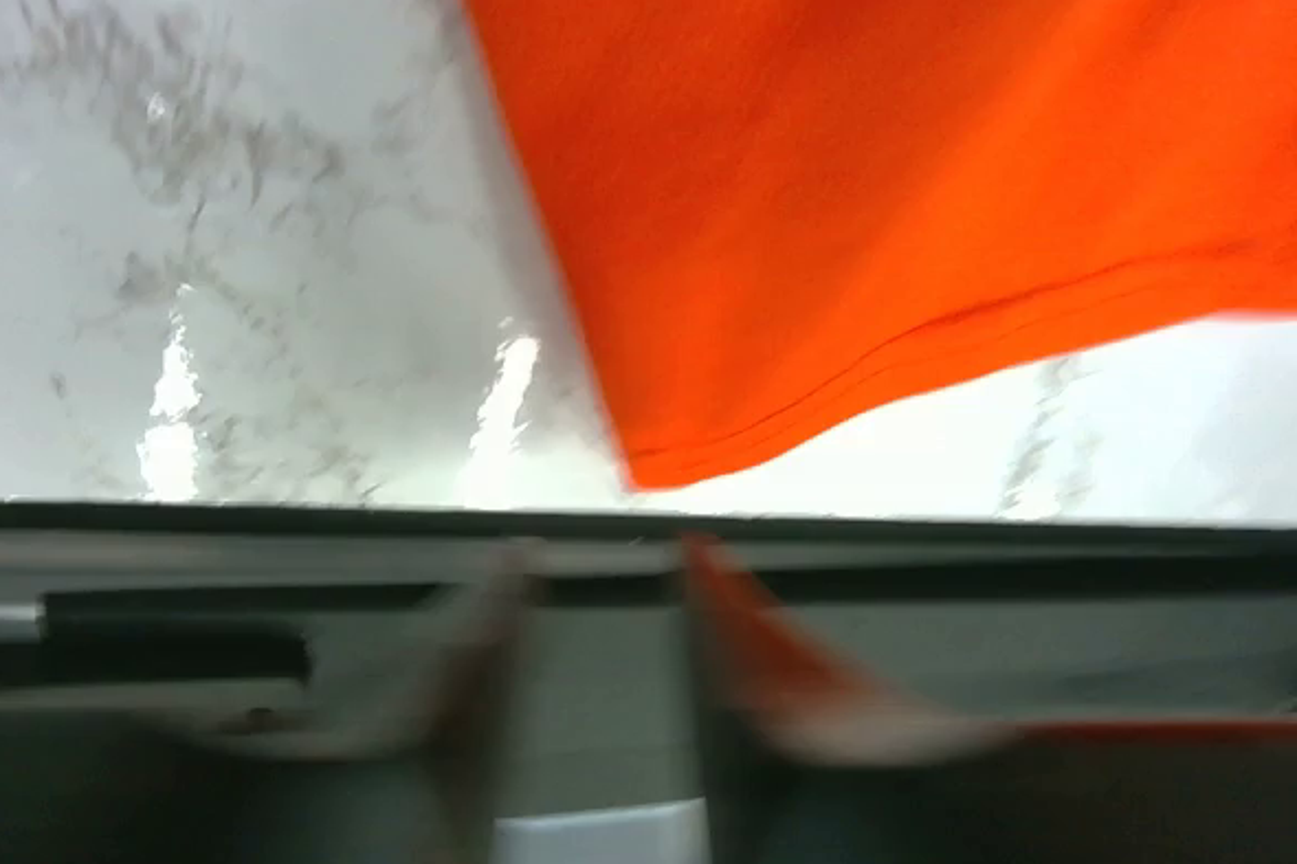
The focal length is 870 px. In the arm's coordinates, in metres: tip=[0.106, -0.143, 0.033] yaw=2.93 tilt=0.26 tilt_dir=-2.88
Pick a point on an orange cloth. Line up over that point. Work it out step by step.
Orange cloth: at (854, 163)
Where the gripper would land: (564, 450)
Error right in the image ~ 0.041 m
Error up in the image ~ 0.061 m
Image right, in the arm's axes = (cos(yaw), sin(yaw)) = (cos(2.93), sin(2.93)) = (-0.978, 0.210)
Image up, in the arm's axes = (-sin(yaw), cos(yaw)) = (-0.210, -0.978)
Move = error right * image right + error up * image up = 0.041 * (-0.978, 0.210) + 0.061 * (-0.210, -0.978) = (-0.053, -0.051) m
Goal = tip + move = (0.106, -0.143) + (-0.053, -0.051) = (0.053, -0.194) m
Distance to move = sqrt((-0.053)**2 + (-0.051)**2) = 0.074 m
Lined up before the move (within 0.02 m)? 0.074 >= 0.02, so no
